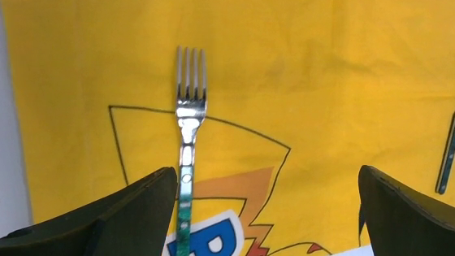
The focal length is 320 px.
The gap between the jaw tips and the fork is about 13.7 cm.
